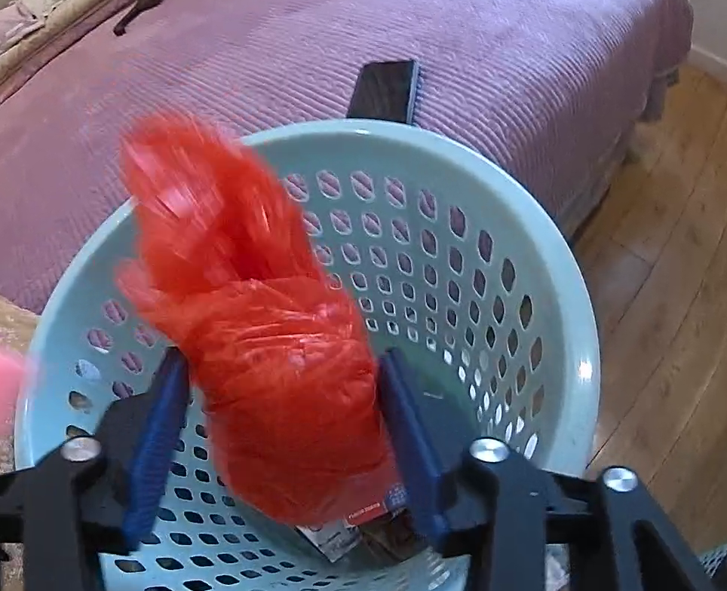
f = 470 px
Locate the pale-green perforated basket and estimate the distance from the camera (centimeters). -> [583, 363], 14.7 centimeters
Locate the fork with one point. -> No fork in this image
